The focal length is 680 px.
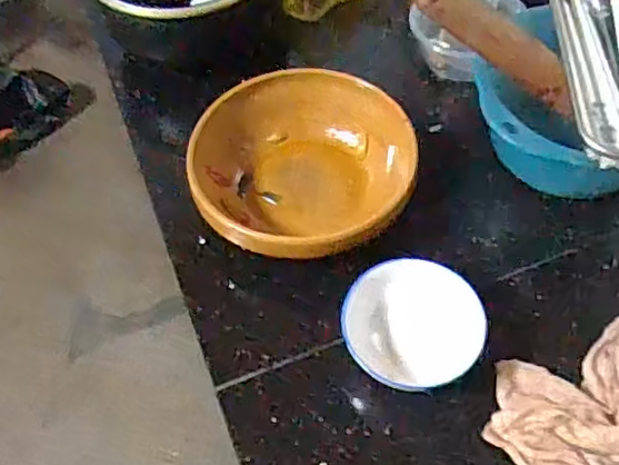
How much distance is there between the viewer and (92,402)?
54.43 inches

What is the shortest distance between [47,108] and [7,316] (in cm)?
58.8

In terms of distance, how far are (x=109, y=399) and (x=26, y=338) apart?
24.8 cm

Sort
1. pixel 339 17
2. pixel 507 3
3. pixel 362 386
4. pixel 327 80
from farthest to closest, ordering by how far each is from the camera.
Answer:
pixel 339 17 > pixel 507 3 > pixel 327 80 > pixel 362 386

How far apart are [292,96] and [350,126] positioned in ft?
0.244

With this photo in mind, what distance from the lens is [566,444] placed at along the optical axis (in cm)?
56.0

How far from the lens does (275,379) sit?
0.620 m

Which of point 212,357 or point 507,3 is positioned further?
point 507,3

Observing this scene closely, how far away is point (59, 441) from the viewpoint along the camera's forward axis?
1351mm

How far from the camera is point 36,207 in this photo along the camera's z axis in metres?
1.699

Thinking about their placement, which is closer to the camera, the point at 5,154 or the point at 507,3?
the point at 507,3

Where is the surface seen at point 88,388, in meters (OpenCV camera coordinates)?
(-0.451, 0.318, 1.394)

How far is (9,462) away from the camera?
1331mm

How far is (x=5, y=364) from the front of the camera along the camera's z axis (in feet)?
4.731

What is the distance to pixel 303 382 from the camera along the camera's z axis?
0.617 metres

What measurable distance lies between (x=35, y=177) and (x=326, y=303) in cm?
132.5

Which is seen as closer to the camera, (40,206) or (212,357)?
(212,357)

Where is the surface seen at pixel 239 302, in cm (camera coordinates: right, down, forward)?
(-6.8, 6.7, 65.8)

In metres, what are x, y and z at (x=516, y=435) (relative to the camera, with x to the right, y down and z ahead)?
(0.176, 0.172, 0.577)

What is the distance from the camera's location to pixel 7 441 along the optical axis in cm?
135.5

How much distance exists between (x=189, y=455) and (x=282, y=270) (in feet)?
2.737

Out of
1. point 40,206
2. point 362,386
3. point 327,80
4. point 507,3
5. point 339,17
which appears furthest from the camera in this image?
point 40,206

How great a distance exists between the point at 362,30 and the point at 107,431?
0.924 m
